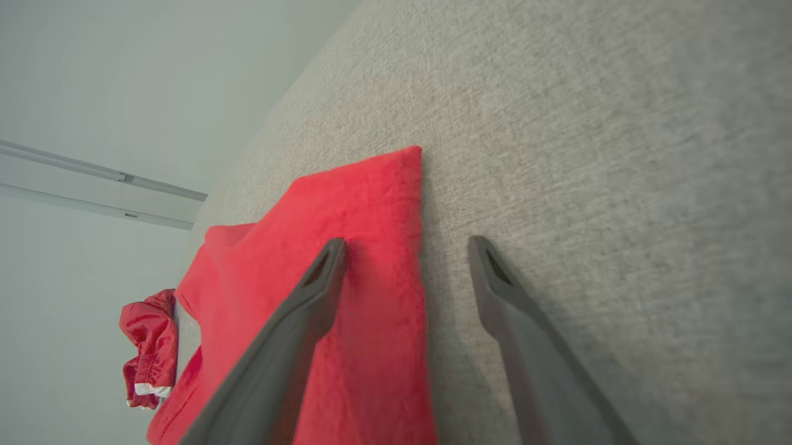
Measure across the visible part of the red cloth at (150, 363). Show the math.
Real span ≈ 15.7 cm
Endpoints: (146, 298), (153, 408)
Span in pixels = √((153 − 146)² + (408 − 298)²) = 110 px
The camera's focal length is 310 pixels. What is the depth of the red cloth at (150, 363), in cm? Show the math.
Distance = focal length × real span ÷ span in pixels = 310 × 15.7 ÷ 110 = 44.2 cm
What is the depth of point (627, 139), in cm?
7.5
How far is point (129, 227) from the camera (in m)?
0.954
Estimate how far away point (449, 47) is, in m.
0.132
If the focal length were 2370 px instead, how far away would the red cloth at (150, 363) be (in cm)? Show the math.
Distance = focal length × real span ÷ span in pixels = 2370 × 15.7 ÷ 110 = 338.3 cm
